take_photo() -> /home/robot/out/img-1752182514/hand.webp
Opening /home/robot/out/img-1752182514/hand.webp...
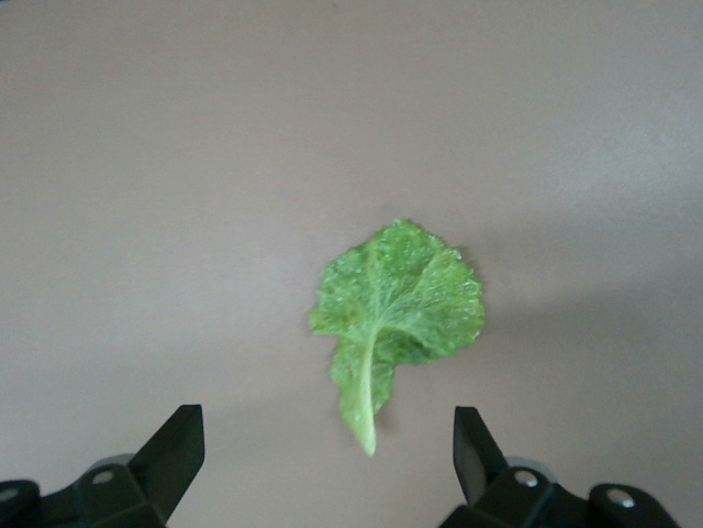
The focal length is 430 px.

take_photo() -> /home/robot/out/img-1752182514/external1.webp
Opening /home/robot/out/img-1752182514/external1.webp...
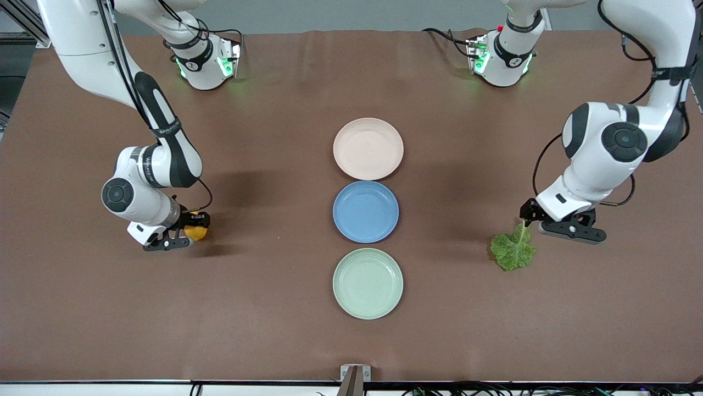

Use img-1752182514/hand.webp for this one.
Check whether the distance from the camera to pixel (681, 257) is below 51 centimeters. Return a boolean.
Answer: true
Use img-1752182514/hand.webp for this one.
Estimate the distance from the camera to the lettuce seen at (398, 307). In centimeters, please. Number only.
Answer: 32.2
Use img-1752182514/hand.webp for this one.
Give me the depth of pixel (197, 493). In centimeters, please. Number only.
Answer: 36.5
